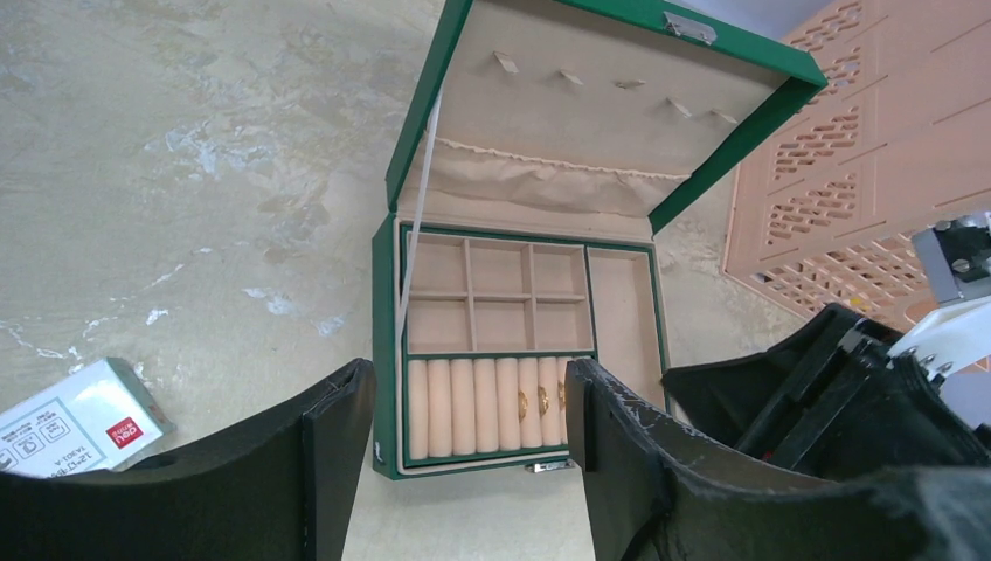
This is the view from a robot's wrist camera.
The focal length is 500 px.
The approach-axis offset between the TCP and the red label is 4 cm.
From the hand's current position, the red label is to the left.
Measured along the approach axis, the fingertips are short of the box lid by 20 cm.
